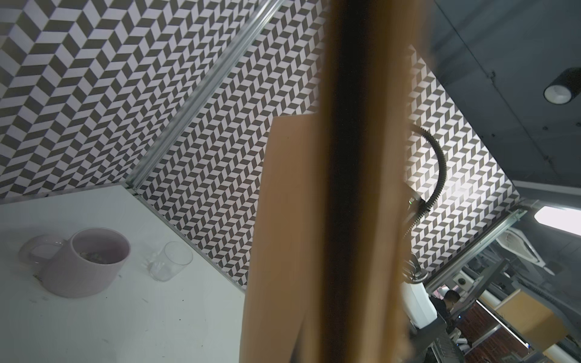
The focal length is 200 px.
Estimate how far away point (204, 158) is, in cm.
67.4
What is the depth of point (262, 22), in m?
0.588
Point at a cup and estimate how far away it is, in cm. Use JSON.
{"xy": [83, 267], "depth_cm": 36.2}
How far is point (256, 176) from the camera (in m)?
0.690
